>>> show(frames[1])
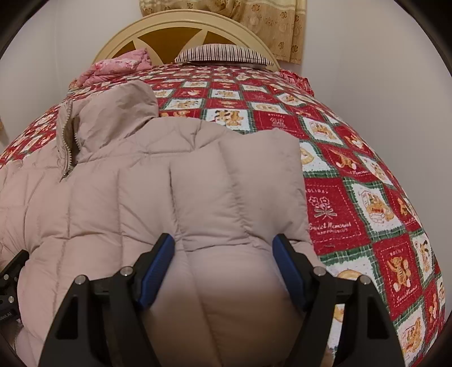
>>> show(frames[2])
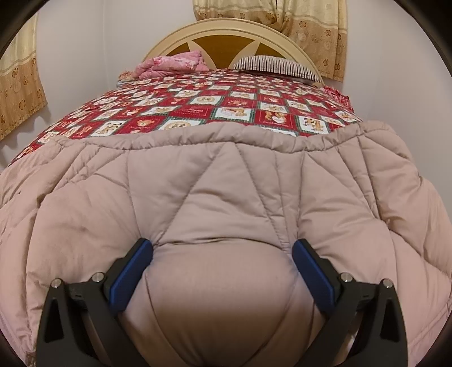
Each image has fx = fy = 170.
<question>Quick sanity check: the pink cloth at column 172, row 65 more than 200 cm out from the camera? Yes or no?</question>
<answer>No</answer>
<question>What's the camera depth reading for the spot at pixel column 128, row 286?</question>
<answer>6.8 cm</answer>
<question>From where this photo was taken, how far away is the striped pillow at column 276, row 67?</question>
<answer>93.6 cm</answer>
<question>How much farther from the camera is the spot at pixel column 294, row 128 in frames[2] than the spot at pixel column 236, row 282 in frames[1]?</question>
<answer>23.0 cm</answer>
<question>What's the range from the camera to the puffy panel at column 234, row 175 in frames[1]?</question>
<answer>11.7 cm</answer>
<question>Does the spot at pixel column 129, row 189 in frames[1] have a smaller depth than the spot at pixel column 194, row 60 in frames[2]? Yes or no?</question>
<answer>Yes</answer>
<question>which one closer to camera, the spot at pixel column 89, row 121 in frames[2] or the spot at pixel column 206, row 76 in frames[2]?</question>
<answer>The spot at pixel column 89, row 121 in frames[2]</answer>
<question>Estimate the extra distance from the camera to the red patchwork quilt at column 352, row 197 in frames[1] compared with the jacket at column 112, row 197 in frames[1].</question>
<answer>5.5 cm</answer>
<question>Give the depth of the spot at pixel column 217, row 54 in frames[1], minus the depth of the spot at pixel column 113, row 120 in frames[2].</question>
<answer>50.5 cm</answer>
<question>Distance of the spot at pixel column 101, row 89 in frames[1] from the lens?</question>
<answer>56.6 cm</answer>
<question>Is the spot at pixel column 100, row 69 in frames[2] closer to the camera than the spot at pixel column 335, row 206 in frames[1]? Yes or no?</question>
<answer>No</answer>
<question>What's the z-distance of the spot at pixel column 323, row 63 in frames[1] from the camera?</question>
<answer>107.3 cm</answer>
